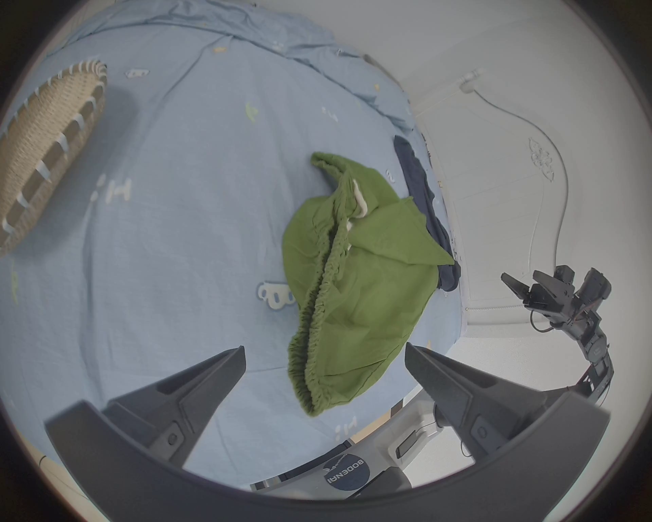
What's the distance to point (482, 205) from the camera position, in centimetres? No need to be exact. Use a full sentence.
From the viewpoint of this photo, point (482, 205) is 64 cm away.
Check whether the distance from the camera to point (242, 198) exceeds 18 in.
No.
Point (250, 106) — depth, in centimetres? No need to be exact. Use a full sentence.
Measured from the camera, point (250, 106) is 22 cm away.
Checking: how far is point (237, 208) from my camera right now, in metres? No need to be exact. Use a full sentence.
Measured from the camera, point (237, 208) is 0.19 m away.
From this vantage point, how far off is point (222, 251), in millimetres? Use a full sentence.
The z-distance from the camera to point (222, 251) is 176 mm.
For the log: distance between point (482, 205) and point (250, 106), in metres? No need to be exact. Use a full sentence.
A string stretched from point (482, 205) to point (250, 106) would measure 0.95 m.
